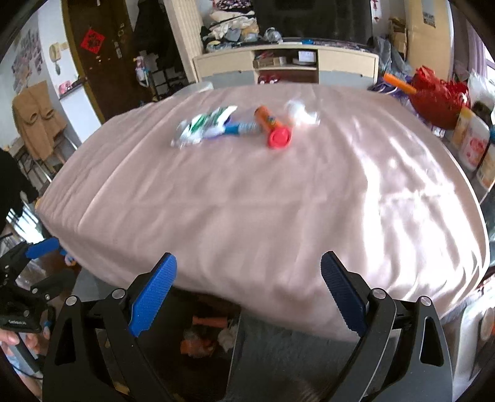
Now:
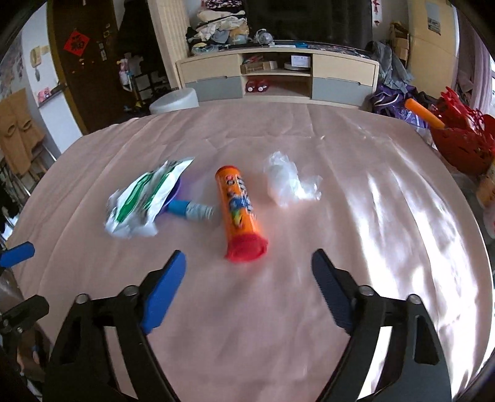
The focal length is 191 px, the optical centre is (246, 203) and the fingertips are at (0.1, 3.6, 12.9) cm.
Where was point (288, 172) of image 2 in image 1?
[299, 106]
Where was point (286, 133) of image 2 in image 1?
[296, 98]
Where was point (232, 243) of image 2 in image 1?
[270, 132]
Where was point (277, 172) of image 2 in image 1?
[292, 106]
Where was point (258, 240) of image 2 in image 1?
[286, 130]
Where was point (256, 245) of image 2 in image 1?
[285, 132]
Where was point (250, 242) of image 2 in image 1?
[281, 129]
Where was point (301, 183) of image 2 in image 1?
[308, 112]
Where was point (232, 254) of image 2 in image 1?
[271, 138]
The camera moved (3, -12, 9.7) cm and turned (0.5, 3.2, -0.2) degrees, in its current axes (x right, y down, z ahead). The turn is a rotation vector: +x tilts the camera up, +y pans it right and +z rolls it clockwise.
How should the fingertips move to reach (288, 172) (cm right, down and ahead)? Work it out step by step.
In image 1: (299, 106)
Lens distortion: too large to triangulate
Estimated depth ≈ 16.8 cm
Right of the camera = (x - centre x) · depth / focal length = (288 - 246) · 16.8 / 191 = 3.7 cm
Down from the camera = (y - centre y) · depth / focal length = (172 - 203) · 16.8 / 191 = -2.7 cm
Offset = (right, down, depth) - fingertips = (3.7, -2.7, 16.8) - (0.1, 3.6, 12.9) = (3.6, -6.3, 3.9) cm
Between the fingers? no
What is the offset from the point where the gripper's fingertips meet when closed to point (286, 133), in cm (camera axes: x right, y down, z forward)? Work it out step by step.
In image 1: (296, 98)
Lens distortion: too large to triangulate
Estimated depth ≈ 27.1 cm
Right of the camera ≈ 6.0 cm
Down from the camera ≈ -10.6 cm
Offset = (right, down, depth) - fingertips = (6.0, -10.6, 27.1) - (0.1, 3.6, 12.9) = (5.9, -14.2, 14.2) cm
Between the fingers? no
